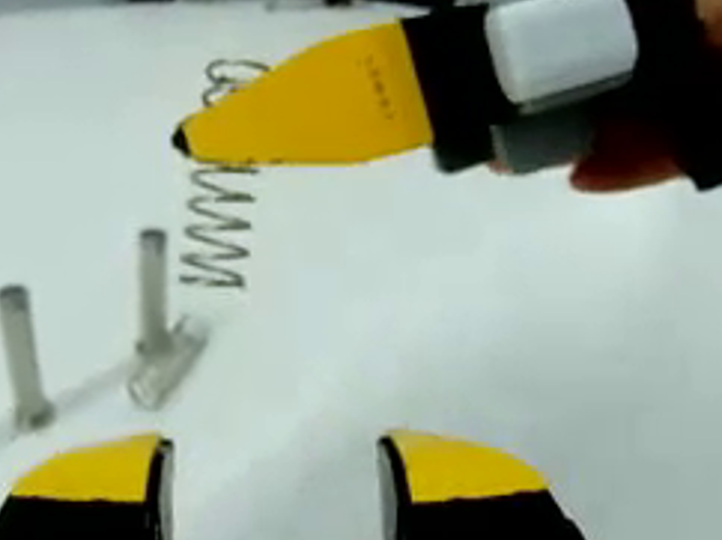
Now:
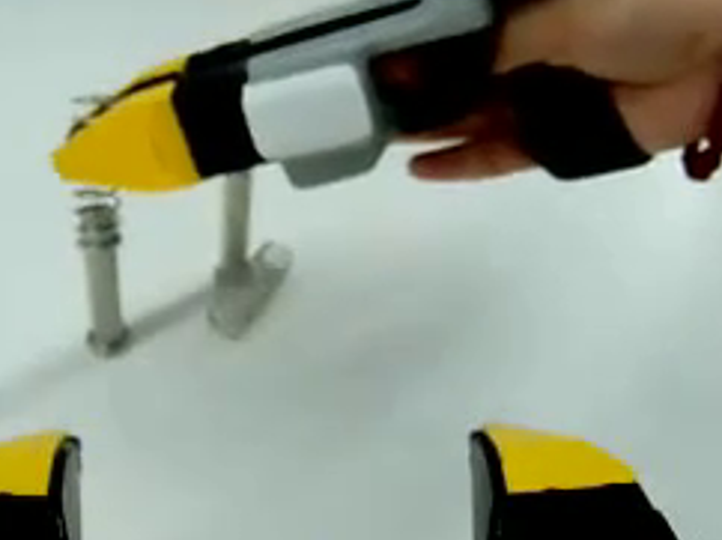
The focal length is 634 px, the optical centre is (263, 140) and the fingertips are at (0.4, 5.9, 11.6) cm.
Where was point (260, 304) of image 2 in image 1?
[179, 375]
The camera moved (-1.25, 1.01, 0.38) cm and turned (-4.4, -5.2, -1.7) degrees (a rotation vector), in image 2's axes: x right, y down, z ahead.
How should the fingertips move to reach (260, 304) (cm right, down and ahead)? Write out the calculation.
In image 1: (179, 375)
Lens distortion: too large to triangulate
Depth ≈ 25.5 cm
Right of the camera ≈ -0.1 cm
Down from the camera ≈ 6.8 cm
From the fingertips = (right, down, depth) - fingertips = (-0.1, 6.8, 25.5) - (0.4, 5.9, 11.6) = (-0.5, 0.9, 13.9) cm
Between the fingers? no
